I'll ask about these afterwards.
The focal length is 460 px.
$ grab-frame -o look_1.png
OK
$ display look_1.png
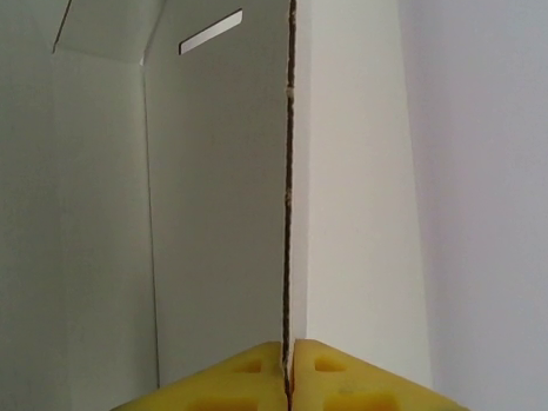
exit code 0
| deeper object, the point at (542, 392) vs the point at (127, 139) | point at (542, 392) |
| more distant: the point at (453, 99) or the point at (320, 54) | point at (453, 99) |
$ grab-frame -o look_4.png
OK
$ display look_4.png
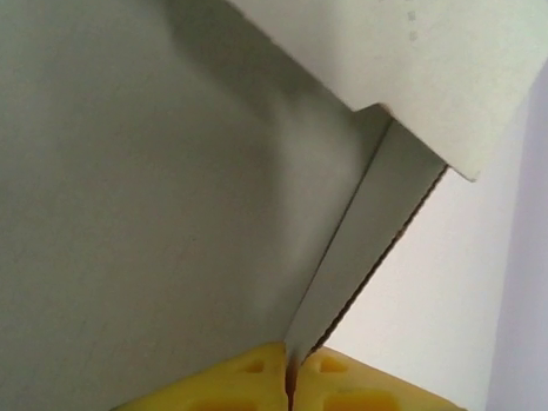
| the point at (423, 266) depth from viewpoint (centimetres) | 29 |
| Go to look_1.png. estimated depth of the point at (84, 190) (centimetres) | 16 |
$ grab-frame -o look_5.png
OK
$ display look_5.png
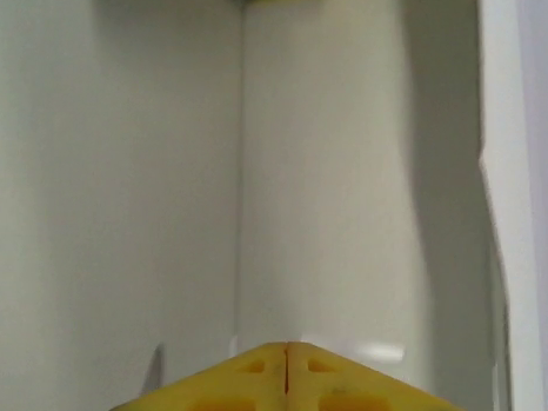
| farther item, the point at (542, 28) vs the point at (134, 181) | point at (542, 28) |
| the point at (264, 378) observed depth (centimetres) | 8 |
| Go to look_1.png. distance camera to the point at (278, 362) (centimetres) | 8 |
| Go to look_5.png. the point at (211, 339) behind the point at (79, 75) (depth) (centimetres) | 4 |
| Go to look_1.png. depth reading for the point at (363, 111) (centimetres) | 38 |
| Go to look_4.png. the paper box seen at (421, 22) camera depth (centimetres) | 7 |
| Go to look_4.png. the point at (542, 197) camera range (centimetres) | 50 |
